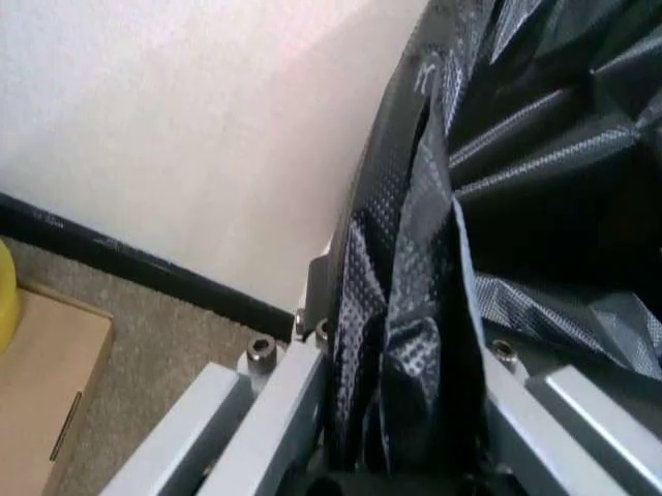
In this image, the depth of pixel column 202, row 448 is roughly 6.6 cm.
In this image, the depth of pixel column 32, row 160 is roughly 35.5 cm.
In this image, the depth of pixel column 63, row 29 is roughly 28.4 cm.
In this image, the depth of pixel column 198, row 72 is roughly 31.6 cm.
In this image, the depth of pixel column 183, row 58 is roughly 30.9 cm.
